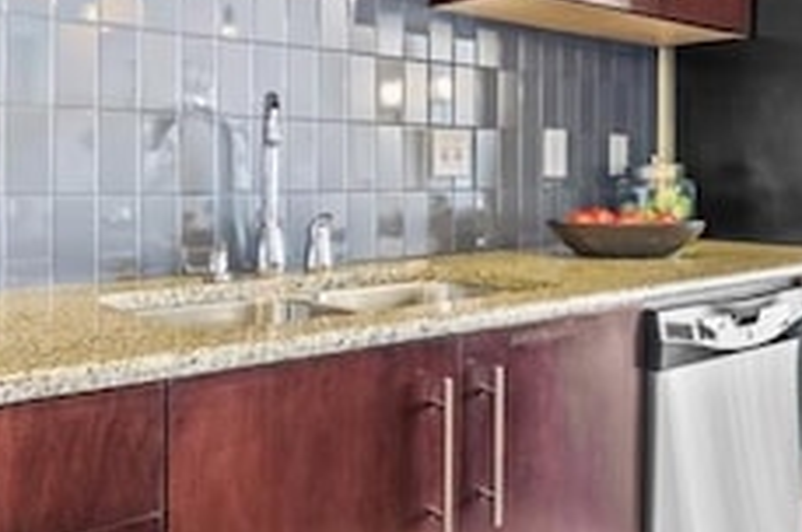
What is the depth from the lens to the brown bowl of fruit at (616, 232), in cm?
211.5
